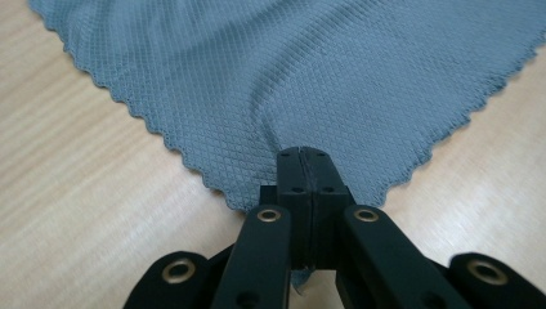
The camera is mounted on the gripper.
checking depth order, the point at column 341, row 147 or the point at column 459, row 283 nearer the camera? The point at column 459, row 283.
checking depth order, the point at column 461, row 111 or the point at column 446, row 247 nearer the camera? The point at column 446, row 247.
how far between the point at column 146, row 229 and the point at column 459, row 283
(in cm) Don't use digits. Ten centimetres.
how far away is the point at column 146, row 229 from the camera in this shot
(in cm) Don't use digits. Eleven centimetres.
Tell me the distance between the point at column 446, row 247 and the point at column 101, row 151. (in cm) Don't use digits. Fifteen centimetres.
Depth estimate for the point at column 101, row 151, please. (in cm) Don't use digits. Twelve centimetres.
